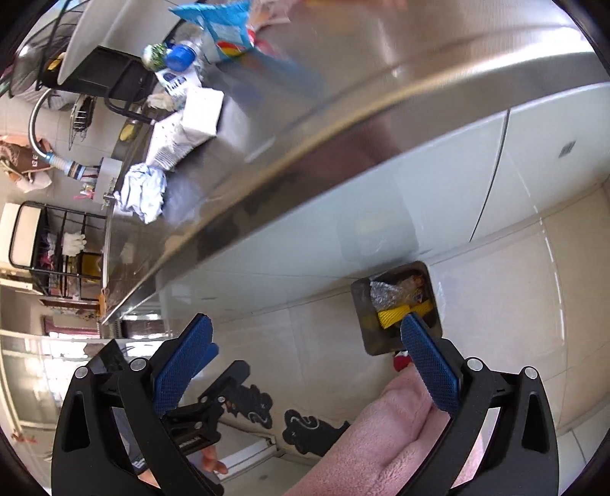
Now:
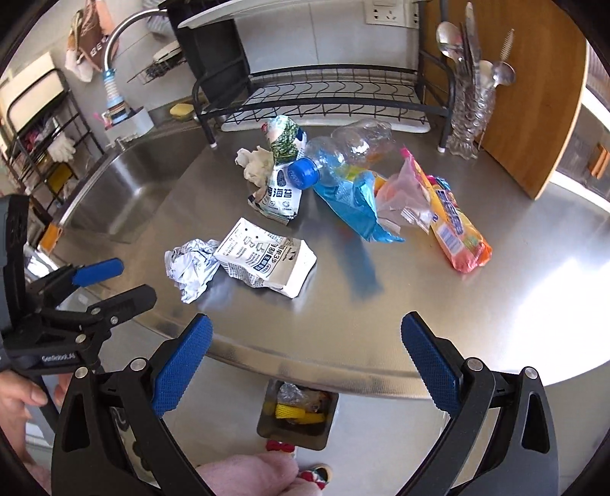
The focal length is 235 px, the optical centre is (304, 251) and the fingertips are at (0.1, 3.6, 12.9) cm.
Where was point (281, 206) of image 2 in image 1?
[182, 92]
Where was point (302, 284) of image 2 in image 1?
[222, 119]
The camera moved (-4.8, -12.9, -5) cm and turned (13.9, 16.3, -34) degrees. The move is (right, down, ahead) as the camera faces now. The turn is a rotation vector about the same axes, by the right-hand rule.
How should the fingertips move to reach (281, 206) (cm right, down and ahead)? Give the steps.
Match in image 1: (182, 92)
Lens distortion: too large to triangulate
Estimated depth ≈ 23.7 cm
Right of the camera = (x - centre x) * depth / focal length = (281 - 304) * 23.7 / 235 = -2.3 cm
Down from the camera = (y - centre y) * depth / focal length = (206 - 251) * 23.7 / 235 = -4.5 cm
From the fingertips = (right, down, depth) - fingertips = (-2.3, -4.5, 23.7) - (0.1, 3.6, 12.9) = (-2.4, -8.1, 10.8) cm
Between the fingers? no
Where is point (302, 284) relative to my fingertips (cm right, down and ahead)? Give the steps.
Match in image 1: (222, 119)
Lens distortion: too large to triangulate
Estimated depth ≈ 21.2 cm
Right of the camera = (x - centre x) * depth / focal length = (302 - 304) * 21.2 / 235 = -0.2 cm
Down from the camera = (y - centre y) * depth / focal length = (284 - 251) * 21.2 / 235 = 3.0 cm
From the fingertips = (right, down, depth) - fingertips = (-0.2, 3.0, 21.2) - (0.1, 3.6, 12.9) = (-0.3, -0.6, 8.3) cm
Between the fingers? no
